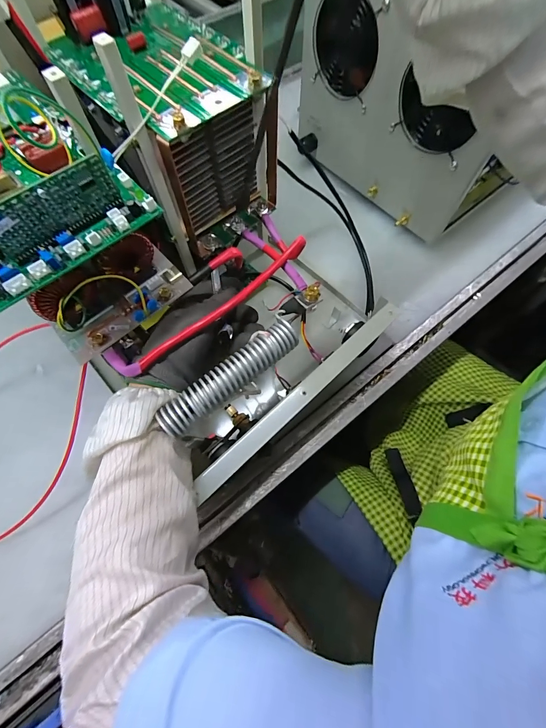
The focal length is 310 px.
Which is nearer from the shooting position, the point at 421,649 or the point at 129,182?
the point at 421,649

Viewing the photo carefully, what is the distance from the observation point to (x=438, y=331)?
46.9 cm

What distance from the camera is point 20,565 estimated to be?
350 mm

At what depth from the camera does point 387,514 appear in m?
0.48

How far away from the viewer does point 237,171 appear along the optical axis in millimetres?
348

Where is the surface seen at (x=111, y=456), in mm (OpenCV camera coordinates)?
(-130, 74, 253)

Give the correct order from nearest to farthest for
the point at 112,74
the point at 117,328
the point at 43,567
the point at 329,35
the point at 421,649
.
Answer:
the point at 421,649 → the point at 112,74 → the point at 117,328 → the point at 43,567 → the point at 329,35

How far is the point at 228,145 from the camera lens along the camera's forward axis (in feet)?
1.04

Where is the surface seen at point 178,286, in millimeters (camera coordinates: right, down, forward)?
(-92, -76, 304)

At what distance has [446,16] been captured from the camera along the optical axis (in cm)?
18.1

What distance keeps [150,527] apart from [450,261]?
0.57 meters

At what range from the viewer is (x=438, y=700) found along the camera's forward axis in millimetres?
121

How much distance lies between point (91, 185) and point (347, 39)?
0.43 metres

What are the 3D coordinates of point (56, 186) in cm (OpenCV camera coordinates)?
(-13.1, -10.7, 18.6)

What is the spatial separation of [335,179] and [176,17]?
0.34 metres

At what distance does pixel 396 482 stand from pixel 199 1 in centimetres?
134.7

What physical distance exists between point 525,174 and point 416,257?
27.2cm

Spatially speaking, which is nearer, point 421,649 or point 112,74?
point 421,649

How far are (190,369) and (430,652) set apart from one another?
25.1 cm

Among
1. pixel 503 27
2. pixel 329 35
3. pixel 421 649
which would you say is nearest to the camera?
pixel 421 649

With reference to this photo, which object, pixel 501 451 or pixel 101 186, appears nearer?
pixel 101 186

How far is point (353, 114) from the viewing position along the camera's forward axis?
0.47 m

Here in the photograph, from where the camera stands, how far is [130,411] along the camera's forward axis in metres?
0.26
